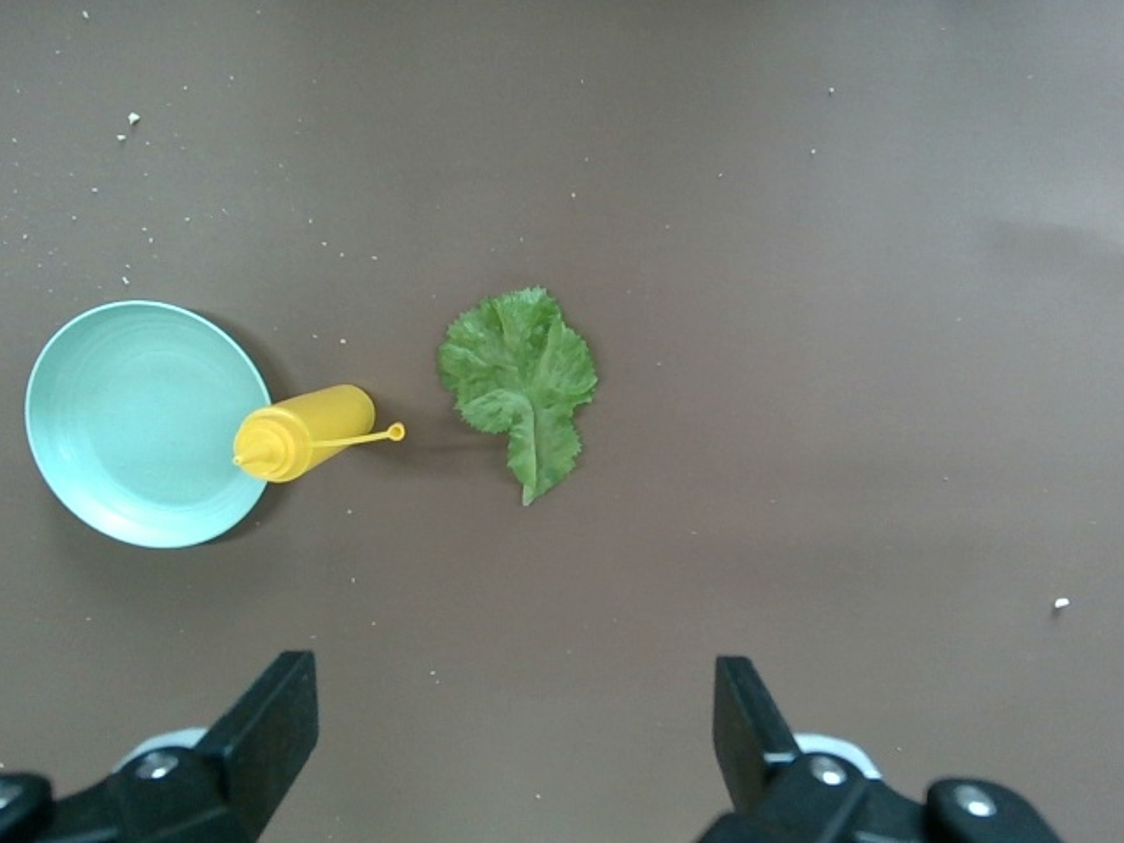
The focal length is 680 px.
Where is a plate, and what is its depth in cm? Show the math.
Position in the image: (143, 394)
Edges: (138, 542), (153, 302)
Size in the image = √((153 - 138)² + (542 - 302)²) = 240 px
Physical size ≈ 19.5 cm
Distance from the camera = focal length × physical size / size in the image = 680 × 19.5 / 240 = 55.2 cm
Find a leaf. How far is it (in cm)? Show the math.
Position in the image: (517, 367)
Edges: (474, 308), (576, 455)
Size in the image = √((576 - 474)² + (455 - 308)²) = 179 px
Physical size ≈ 14.3 cm
Distance from the camera = focal length × physical size / size in the image = 680 × 14.3 / 179 = 54.3 cm
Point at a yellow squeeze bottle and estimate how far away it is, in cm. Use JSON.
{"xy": [287, 438], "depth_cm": 40.5}
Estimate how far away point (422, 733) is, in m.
0.602
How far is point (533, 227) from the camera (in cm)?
52.8
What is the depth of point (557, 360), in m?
0.531
